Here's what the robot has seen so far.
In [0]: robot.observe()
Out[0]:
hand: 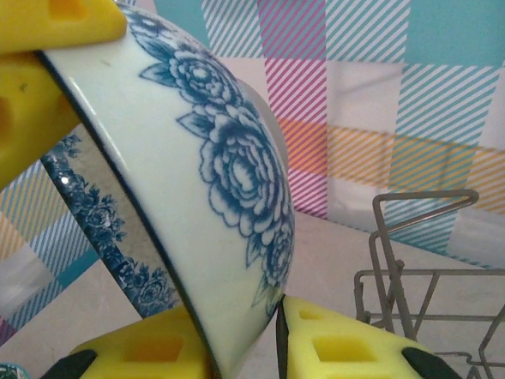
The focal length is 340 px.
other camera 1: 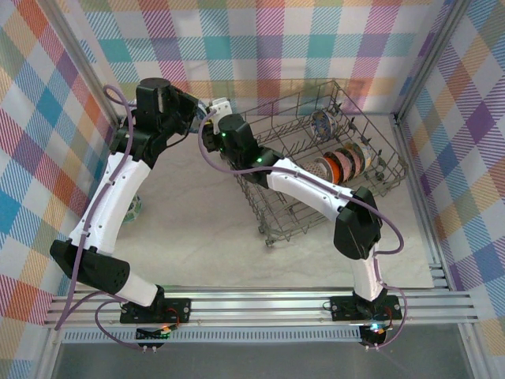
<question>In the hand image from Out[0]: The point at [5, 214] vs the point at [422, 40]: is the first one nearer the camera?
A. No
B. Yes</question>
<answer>A. No</answer>
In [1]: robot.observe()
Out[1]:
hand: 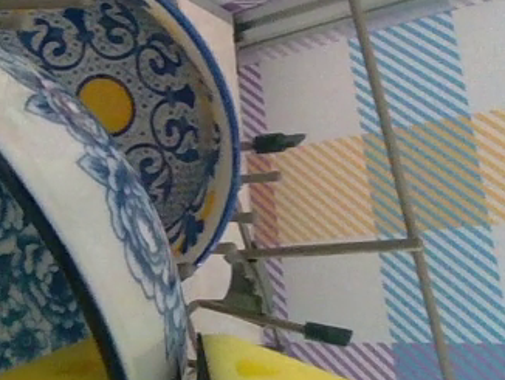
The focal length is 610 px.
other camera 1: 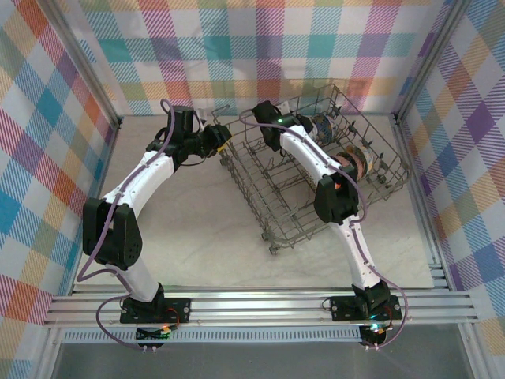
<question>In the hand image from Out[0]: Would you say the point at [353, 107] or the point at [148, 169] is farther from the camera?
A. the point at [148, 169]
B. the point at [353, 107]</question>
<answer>B. the point at [353, 107]</answer>
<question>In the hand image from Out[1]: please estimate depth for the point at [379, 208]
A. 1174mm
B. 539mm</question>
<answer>B. 539mm</answer>
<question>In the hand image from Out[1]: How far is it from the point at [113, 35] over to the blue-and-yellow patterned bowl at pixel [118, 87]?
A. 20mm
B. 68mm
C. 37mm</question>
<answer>A. 20mm</answer>
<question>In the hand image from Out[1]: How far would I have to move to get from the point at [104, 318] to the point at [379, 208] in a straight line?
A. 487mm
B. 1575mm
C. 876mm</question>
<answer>A. 487mm</answer>
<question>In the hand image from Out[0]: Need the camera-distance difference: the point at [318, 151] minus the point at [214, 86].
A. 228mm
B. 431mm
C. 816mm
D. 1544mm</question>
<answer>B. 431mm</answer>
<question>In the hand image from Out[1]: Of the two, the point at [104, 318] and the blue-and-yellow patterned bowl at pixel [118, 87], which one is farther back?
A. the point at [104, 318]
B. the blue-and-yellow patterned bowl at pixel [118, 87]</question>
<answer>B. the blue-and-yellow patterned bowl at pixel [118, 87]</answer>
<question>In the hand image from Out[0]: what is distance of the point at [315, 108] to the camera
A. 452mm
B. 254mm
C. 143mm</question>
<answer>A. 452mm</answer>
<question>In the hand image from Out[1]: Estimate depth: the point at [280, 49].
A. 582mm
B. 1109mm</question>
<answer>A. 582mm</answer>
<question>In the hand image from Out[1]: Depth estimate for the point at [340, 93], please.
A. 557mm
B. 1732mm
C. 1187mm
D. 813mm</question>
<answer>A. 557mm</answer>
